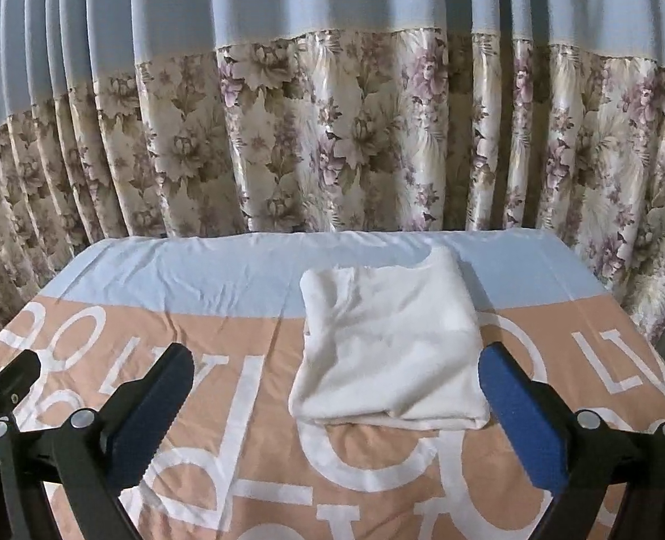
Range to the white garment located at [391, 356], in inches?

13.1 in or so.

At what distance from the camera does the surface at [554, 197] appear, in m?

The depth is 0.683 m.

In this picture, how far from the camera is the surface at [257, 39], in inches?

Roughly 25.7 in.

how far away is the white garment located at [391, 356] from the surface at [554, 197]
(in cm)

roughly 62.8 cm

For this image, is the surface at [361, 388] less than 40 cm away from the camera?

Yes.

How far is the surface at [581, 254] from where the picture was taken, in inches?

Around 30.0 in.

